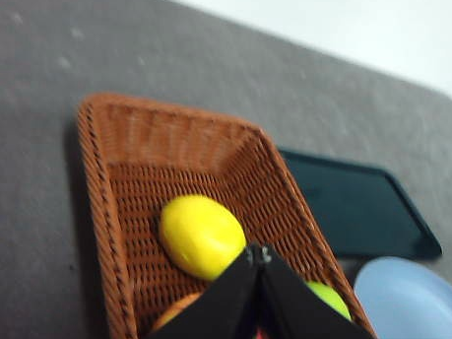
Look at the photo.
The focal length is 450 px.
### my fingertips and the brown wicker basket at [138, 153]: how far apart in m?
It measures 0.318 metres.

### Exercise: find the lateral displacement from the fingertips to the yellow lemon. In m, please.
Roughly 0.044 metres to the left.

### What's the distance to the yellow lemon from the camera position in m?
About 0.330 metres from the camera.

